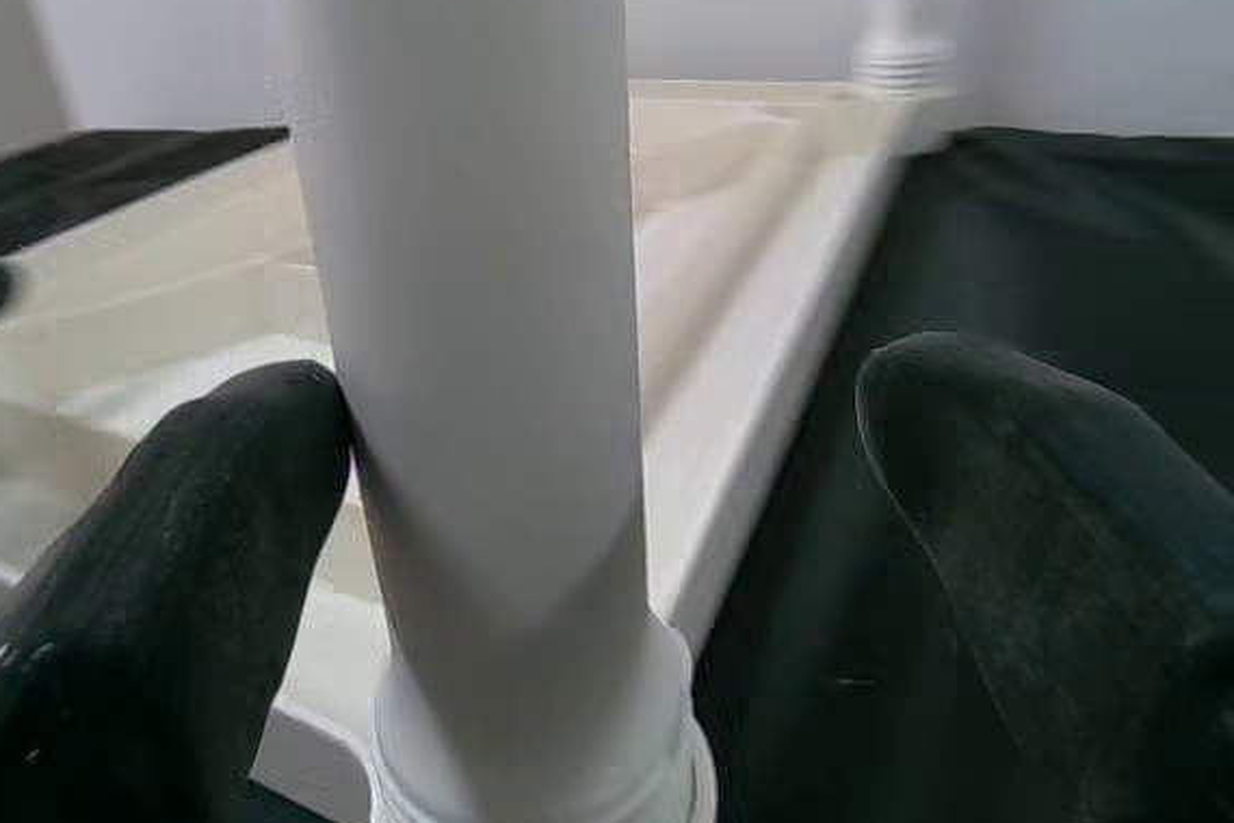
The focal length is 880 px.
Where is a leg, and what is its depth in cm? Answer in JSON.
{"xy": [479, 230], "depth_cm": 7.7}
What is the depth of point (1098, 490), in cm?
6.3
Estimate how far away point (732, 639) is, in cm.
20.1
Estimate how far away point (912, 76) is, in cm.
52.1
